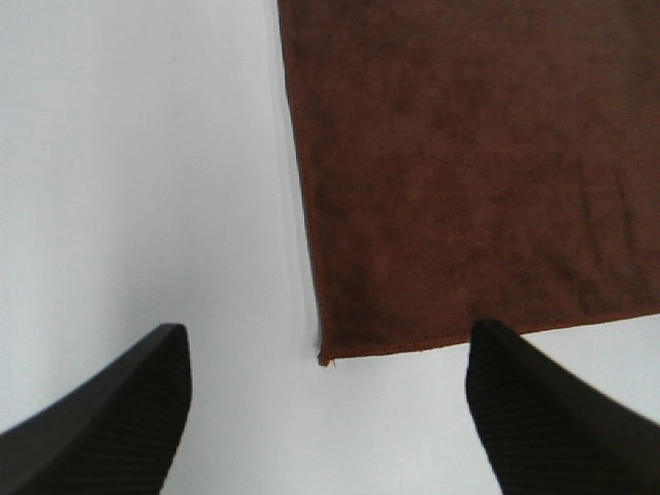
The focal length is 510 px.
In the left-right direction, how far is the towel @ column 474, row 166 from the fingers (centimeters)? 9.0 cm right
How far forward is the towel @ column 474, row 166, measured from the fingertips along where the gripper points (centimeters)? About 19.2 cm
